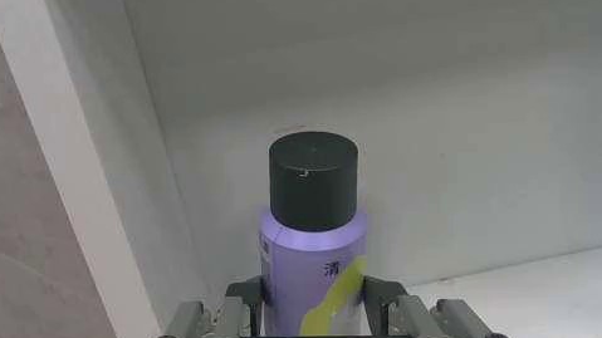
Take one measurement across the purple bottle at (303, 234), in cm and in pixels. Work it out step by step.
Real size: about 4.1 cm
Endpoints: (260, 234), (365, 234)
Size in the image = 365 - 260 = 105 px
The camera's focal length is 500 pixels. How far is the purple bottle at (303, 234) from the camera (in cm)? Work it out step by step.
Distance from the camera = focal length * real size / size in the image = 500 * 4.1 / 105 = 19.5 cm
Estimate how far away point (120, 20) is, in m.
0.22
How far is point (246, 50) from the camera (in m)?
0.25
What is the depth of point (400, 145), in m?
0.27
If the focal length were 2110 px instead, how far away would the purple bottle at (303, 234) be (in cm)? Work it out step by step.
Distance from the camera = focal length * real size / size in the image = 2110 * 4.1 / 105 = 82.4 cm
